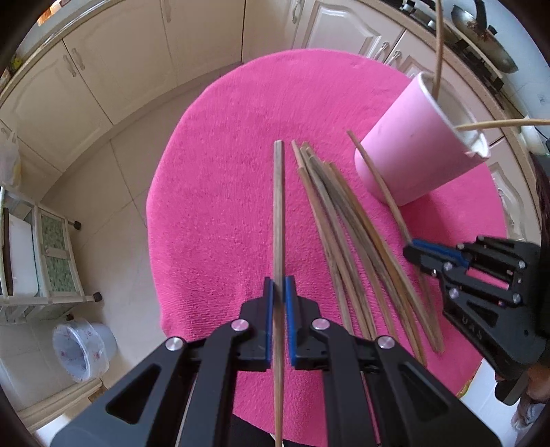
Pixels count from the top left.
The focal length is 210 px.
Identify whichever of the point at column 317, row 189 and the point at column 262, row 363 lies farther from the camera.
The point at column 317, row 189
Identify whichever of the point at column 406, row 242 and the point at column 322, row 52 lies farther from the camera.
The point at column 322, row 52
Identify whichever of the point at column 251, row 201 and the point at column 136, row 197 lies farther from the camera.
The point at column 136, row 197
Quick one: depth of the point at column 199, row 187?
153mm
